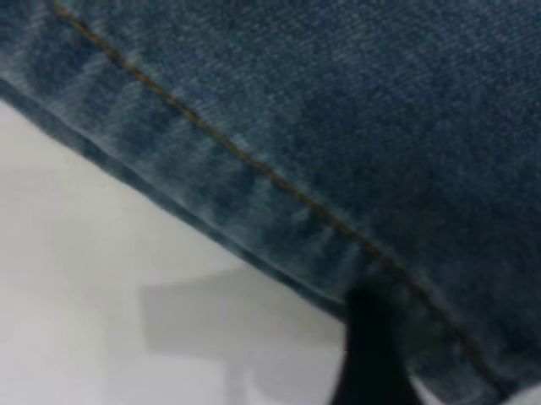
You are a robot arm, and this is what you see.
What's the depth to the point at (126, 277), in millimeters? about 123 millimeters
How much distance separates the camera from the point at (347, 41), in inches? about 4.2 inches
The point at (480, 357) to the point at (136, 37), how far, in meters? about 0.105 meters
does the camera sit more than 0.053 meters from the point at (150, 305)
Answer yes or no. yes
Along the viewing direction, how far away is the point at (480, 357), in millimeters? about 122 millimeters
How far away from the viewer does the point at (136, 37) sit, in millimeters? about 109 millimeters
